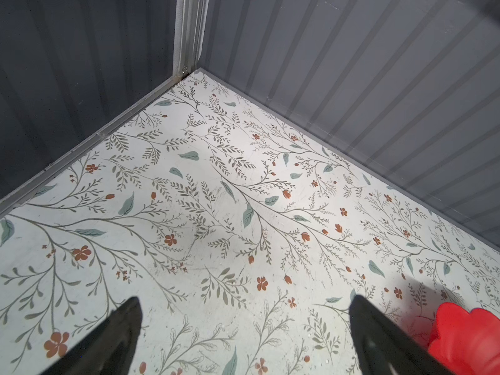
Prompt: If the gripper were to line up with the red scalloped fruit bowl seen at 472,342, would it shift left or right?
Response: right

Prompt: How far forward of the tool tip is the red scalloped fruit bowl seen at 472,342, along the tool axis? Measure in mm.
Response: 115

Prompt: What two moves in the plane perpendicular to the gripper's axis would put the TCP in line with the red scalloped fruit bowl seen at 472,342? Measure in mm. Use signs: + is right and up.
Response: 338, -243

